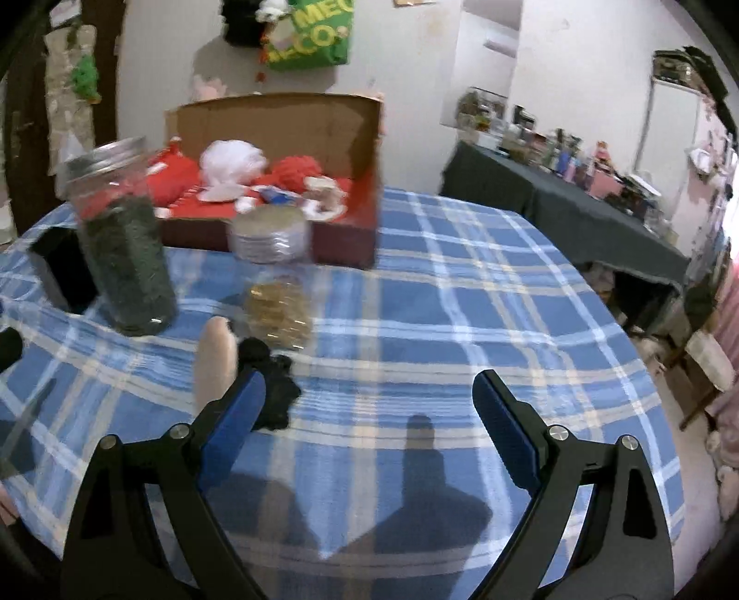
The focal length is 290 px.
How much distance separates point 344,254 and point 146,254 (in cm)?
15.1

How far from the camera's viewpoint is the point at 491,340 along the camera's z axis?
18.8cm

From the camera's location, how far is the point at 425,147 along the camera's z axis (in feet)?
3.77

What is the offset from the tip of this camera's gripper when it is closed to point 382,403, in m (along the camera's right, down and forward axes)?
(0.007, 0.021, 0.014)

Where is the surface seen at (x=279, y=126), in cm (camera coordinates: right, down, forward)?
(-13.9, -26.6, 37.9)

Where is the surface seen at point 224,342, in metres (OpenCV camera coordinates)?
(-0.060, 0.020, 0.108)

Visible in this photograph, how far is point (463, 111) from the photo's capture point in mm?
1028

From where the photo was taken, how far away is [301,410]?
136 millimetres

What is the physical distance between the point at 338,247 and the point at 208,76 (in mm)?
1364

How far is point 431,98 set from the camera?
1001mm

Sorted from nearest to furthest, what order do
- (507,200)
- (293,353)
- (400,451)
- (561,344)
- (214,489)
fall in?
(214,489)
(400,451)
(293,353)
(561,344)
(507,200)

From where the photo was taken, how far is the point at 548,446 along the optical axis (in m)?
0.06

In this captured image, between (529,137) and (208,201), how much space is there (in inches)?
45.13

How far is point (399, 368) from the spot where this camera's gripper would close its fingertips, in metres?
0.03

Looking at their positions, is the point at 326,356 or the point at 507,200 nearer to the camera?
the point at 326,356

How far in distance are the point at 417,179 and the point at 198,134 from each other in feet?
3.46

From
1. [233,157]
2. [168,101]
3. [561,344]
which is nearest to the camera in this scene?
[561,344]

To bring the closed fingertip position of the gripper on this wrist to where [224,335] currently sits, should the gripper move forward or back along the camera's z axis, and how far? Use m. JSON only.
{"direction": "back", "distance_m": 0.019}

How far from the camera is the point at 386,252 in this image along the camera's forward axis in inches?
10.65

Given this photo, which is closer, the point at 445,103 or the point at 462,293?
the point at 462,293

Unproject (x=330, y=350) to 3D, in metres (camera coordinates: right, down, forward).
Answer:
(-0.022, 0.034, 0.169)

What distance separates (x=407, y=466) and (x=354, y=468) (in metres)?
0.03

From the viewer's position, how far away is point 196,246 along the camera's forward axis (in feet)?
0.72

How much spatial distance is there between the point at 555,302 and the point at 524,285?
3.8 centimetres

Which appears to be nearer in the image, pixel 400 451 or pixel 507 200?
pixel 400 451

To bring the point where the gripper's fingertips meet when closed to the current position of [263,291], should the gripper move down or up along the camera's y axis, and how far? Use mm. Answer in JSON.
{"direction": "up", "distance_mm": 38}

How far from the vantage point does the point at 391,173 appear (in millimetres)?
1231
